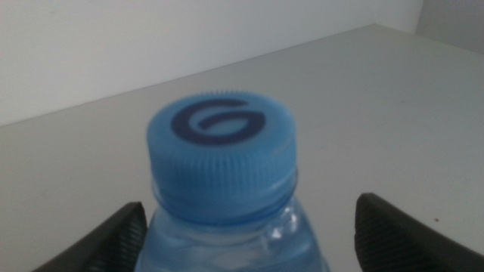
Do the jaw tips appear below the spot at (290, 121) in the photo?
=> yes
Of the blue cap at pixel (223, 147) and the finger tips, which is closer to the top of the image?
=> the blue cap at pixel (223, 147)
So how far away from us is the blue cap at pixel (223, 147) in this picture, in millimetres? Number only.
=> 335
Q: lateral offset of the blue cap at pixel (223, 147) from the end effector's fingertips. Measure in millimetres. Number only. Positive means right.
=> -22
